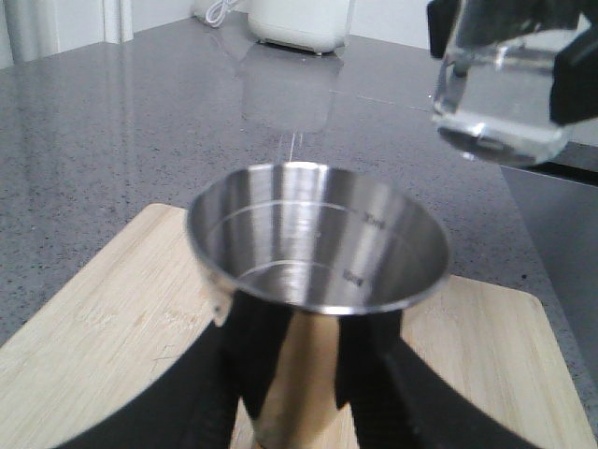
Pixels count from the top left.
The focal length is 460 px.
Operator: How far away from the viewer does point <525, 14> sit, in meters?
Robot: Its depth is about 0.125 m.
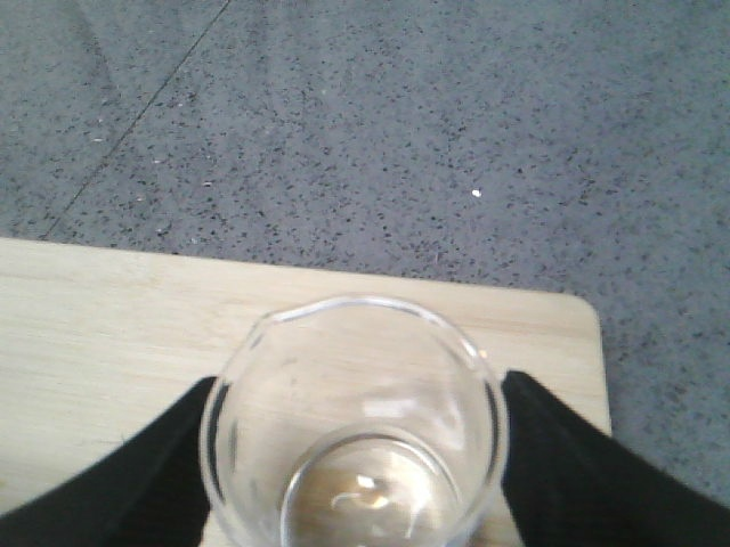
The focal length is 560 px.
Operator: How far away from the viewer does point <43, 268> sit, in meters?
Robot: Its depth is about 0.196 m.
